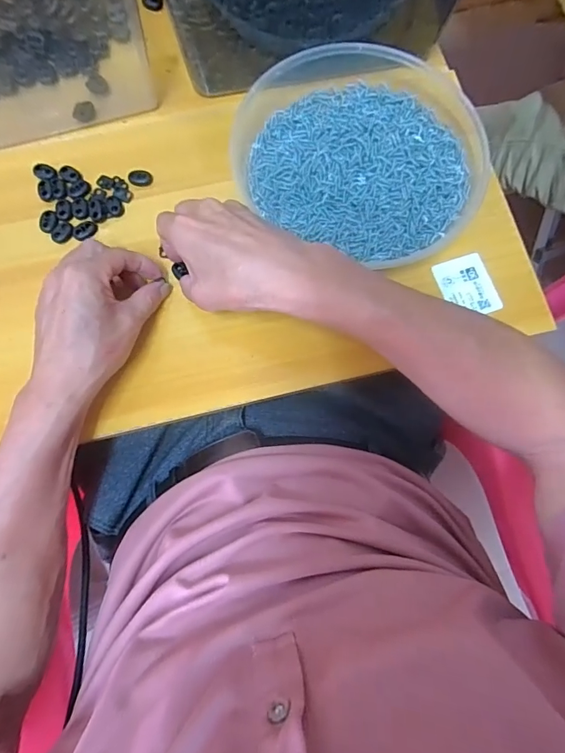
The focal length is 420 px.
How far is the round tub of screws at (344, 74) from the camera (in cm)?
40.1
